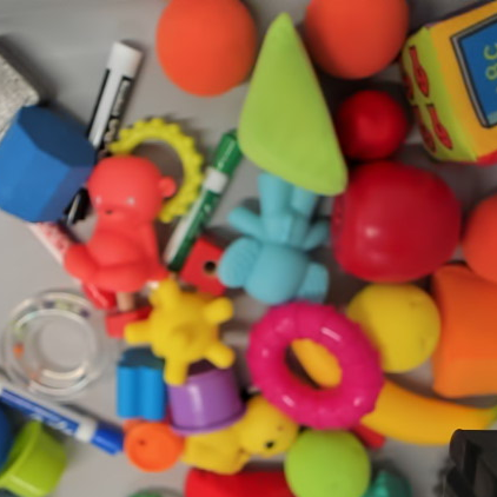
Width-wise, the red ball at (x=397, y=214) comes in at 0.076 meters.
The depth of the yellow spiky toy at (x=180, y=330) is 0.391 meters.
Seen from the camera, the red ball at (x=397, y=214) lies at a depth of 0.348 meters.
